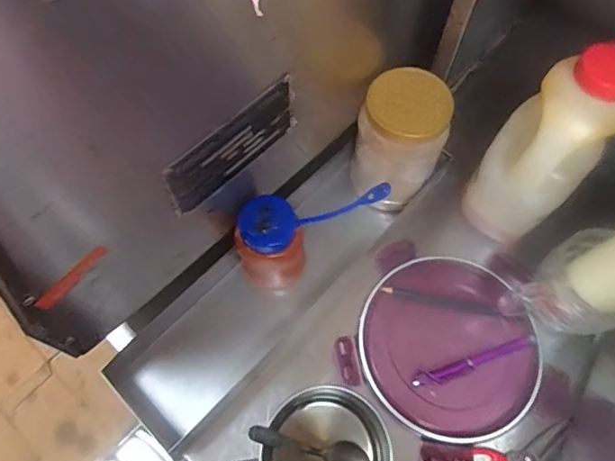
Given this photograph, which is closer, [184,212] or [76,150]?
[76,150]

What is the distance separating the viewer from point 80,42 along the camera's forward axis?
25.0cm

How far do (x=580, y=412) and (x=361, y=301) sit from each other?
26.1 cm

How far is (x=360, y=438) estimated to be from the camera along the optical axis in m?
0.526

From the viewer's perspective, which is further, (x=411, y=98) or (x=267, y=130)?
(x=411, y=98)

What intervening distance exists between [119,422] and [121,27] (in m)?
0.880

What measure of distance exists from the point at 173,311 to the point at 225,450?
0.155 metres

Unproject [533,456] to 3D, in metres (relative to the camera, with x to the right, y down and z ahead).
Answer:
(0.239, 0.236, 0.550)

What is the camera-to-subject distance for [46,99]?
25.8 centimetres

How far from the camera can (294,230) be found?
0.518m

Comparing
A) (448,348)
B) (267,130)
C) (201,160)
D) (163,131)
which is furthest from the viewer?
(448,348)

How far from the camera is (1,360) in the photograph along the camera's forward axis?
39.41 inches

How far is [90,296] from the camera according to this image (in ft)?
1.399

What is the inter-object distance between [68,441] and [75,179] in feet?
2.689

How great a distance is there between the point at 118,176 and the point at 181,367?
0.312 meters

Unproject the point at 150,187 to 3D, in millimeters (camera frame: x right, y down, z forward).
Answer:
(-115, -32, 379)

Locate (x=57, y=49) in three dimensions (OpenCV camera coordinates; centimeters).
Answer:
(-12.0, -8.7, 24.3)

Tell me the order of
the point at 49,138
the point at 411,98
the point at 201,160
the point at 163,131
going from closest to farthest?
1. the point at 49,138
2. the point at 163,131
3. the point at 201,160
4. the point at 411,98

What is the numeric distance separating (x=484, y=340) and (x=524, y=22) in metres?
0.530

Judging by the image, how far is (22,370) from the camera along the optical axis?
1.000m

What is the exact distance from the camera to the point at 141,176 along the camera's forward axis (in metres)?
0.360

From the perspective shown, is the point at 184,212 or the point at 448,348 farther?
the point at 448,348

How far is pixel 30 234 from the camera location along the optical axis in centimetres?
32.1
